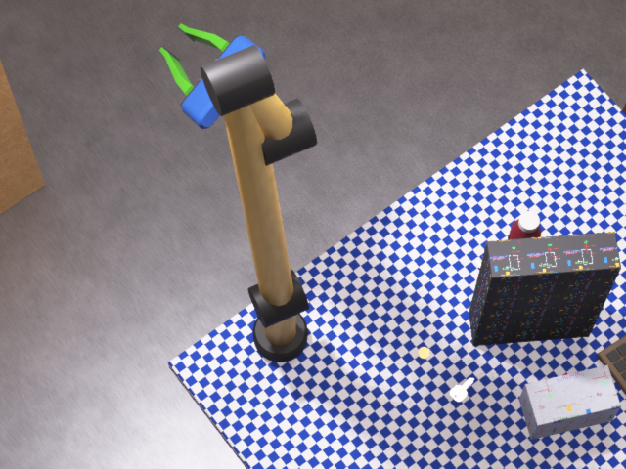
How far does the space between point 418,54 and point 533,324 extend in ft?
3.816

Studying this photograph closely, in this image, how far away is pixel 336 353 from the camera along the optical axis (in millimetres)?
2587

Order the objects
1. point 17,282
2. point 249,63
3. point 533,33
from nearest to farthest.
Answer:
point 249,63, point 17,282, point 533,33

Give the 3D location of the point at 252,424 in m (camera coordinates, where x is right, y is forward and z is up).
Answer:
(-0.091, 2.544, -0.288)

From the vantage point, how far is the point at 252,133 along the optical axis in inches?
80.54

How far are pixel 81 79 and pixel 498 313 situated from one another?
1.388m

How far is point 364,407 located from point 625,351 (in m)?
0.410

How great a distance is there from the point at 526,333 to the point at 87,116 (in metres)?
1.296

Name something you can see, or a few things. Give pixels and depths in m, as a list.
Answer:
- key (461,390): 2.562 m

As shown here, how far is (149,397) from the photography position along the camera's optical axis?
3.267 m

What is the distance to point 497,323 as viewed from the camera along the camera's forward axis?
2.502 metres

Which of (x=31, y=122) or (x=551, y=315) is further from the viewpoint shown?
(x=31, y=122)

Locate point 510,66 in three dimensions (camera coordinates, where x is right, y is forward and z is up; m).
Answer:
(0.416, 3.545, 0.354)

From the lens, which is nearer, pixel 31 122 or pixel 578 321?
pixel 578 321

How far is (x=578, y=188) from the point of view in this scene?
2694 millimetres

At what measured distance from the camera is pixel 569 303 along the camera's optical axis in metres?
2.444

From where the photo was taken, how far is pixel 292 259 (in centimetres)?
337.7

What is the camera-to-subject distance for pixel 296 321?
8.431 feet
